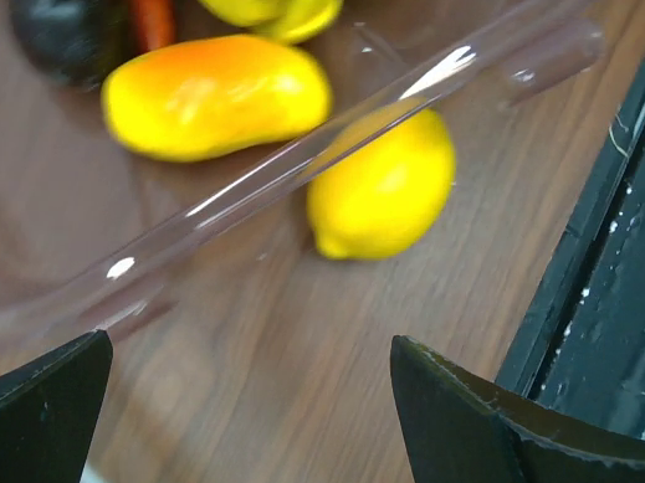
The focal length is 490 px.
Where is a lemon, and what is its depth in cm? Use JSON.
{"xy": [373, 204], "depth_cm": 23.1}
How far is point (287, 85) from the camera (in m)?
0.23
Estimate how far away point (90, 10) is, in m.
0.23
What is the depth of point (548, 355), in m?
0.28
